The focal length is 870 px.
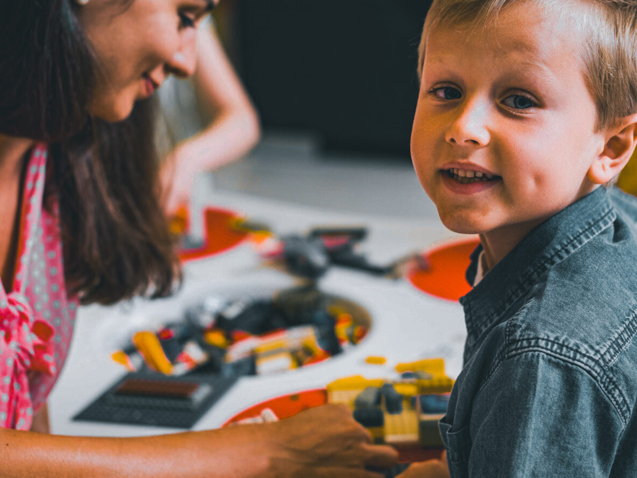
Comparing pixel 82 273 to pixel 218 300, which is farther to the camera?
pixel 218 300

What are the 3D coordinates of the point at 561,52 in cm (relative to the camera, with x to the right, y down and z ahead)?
(18, -14, 63)

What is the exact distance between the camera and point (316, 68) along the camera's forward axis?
4.23m

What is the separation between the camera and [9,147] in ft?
3.34

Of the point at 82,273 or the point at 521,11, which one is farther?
the point at 82,273

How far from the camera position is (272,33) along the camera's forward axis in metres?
4.29

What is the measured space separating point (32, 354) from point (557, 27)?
2.11 ft

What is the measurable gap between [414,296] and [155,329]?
41 cm

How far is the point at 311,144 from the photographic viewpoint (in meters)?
4.50

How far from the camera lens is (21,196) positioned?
3.52ft

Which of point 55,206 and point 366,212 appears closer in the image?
point 55,206

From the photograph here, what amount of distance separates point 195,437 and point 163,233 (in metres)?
0.47

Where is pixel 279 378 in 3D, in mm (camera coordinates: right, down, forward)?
(-51, 180, 1129)

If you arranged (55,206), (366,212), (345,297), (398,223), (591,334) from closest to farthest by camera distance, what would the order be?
(591,334) < (55,206) < (345,297) < (398,223) < (366,212)

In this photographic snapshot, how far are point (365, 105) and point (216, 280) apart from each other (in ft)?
9.20

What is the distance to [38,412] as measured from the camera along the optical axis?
41.2 inches

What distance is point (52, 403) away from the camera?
3.57 feet

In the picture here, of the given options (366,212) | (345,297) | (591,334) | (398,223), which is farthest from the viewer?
(366,212)

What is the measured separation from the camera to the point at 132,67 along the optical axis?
96 cm

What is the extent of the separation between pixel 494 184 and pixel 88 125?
63 cm

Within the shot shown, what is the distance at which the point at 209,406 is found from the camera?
1.06 m

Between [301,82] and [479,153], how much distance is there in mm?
3748

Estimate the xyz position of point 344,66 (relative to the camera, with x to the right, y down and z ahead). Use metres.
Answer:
(0.12, -0.83, 4.15)
